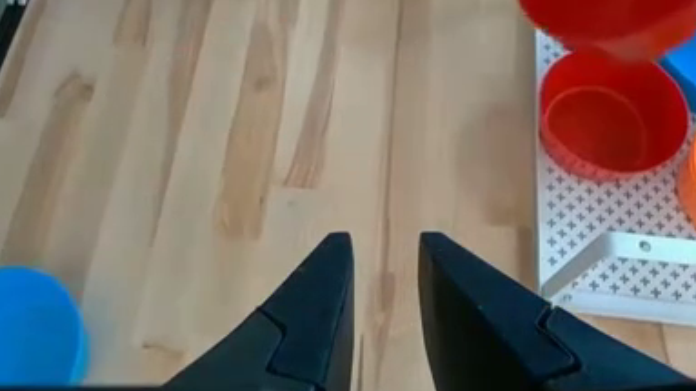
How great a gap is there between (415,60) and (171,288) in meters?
0.295

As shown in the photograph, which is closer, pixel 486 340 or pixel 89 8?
pixel 486 340

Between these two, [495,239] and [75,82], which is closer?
[495,239]

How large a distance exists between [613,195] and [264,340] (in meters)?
0.485

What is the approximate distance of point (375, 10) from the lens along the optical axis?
573 mm

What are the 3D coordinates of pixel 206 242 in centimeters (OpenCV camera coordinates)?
(-11.5, 3.8, 48.3)

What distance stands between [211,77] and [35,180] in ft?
0.580

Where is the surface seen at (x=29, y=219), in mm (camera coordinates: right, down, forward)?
(-266, 19, 491)

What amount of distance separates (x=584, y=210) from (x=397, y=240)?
15.7 cm

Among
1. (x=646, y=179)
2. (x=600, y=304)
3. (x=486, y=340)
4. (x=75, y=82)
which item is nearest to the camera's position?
(x=486, y=340)

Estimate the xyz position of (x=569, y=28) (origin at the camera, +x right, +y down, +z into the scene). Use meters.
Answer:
(0.127, -0.096, 0.336)

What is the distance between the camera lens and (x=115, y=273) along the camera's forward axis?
0.473m

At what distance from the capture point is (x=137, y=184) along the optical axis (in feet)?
1.650

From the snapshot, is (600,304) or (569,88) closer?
(600,304)

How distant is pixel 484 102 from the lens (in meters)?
0.532

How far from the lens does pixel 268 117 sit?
527mm

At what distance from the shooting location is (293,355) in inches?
2.56

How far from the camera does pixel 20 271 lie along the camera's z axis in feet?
1.401

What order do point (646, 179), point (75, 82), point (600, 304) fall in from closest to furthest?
point (600, 304) → point (646, 179) → point (75, 82)

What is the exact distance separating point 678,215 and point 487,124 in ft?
0.564

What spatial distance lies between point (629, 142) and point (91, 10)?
51.9 cm

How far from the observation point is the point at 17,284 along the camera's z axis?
43.3cm

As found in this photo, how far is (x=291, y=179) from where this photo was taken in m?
0.504
